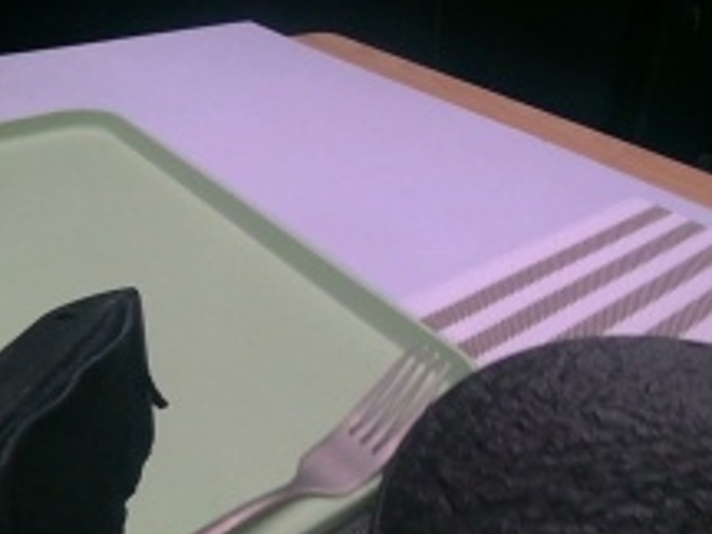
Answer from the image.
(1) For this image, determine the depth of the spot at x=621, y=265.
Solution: 14.3 inches
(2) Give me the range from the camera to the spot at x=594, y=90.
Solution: 70.0 inches
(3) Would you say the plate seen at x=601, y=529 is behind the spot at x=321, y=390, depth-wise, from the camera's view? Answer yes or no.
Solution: no
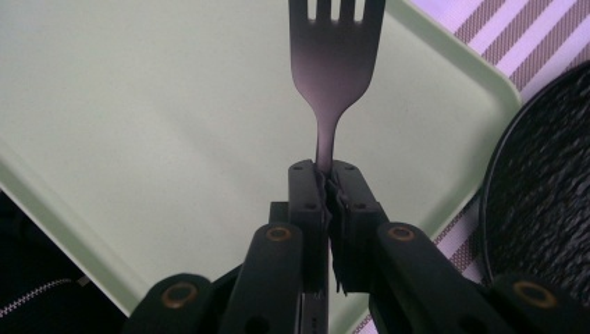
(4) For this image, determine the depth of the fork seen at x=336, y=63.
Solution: 3.7 inches
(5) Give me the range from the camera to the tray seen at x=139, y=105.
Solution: 8.4 inches
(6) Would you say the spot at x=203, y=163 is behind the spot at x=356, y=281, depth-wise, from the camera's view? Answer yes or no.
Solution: yes
